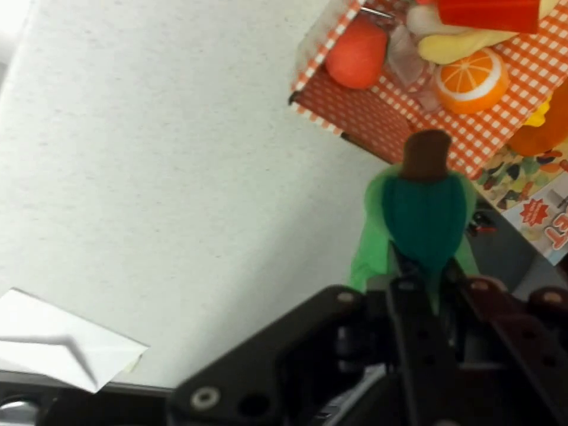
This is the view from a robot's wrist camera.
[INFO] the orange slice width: 56 mm
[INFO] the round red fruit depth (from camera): 327 mm
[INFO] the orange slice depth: 349 mm
